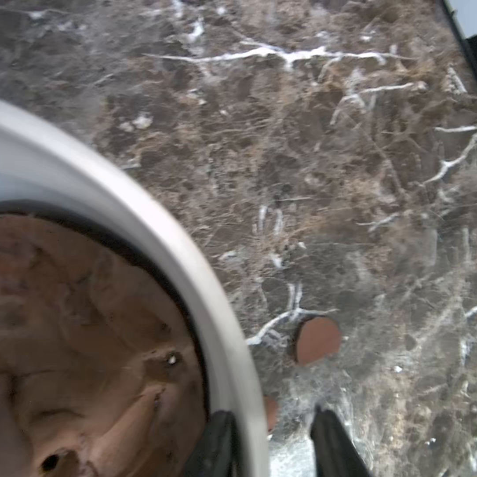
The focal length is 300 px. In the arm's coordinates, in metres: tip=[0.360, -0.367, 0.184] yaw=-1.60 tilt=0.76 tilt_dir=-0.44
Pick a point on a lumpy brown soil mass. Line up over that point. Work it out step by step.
Lumpy brown soil mass: pixel (34, 413)
Going straight down, the gripper lands at: (204, 364)
Offset right in the image ≈ -0.079 m
Offset up in the image ≈ -0.002 m
Image right, in the arm's axes = (cos(yaw), sin(yaw)) = (cos(-1.60), sin(-1.60)) = (-0.029, -1.000)
Image up, in the arm's axes = (-sin(yaw), cos(yaw)) = (1.000, -0.029)
Move = offset right × image right + offset up × image up = -0.079 × (-0.029, -1.000) + (-0.002) × (1.000, -0.029) = (0.000, 0.079) m
Target = tip + move = (0.360, -0.367) + (0.000, 0.079) = (0.360, -0.288) m
Distance to move = √(0.000² + 0.079²) = 0.079 m
Lined up before moving (within 0.02 m)? 0.079 ≥ 0.02, so no
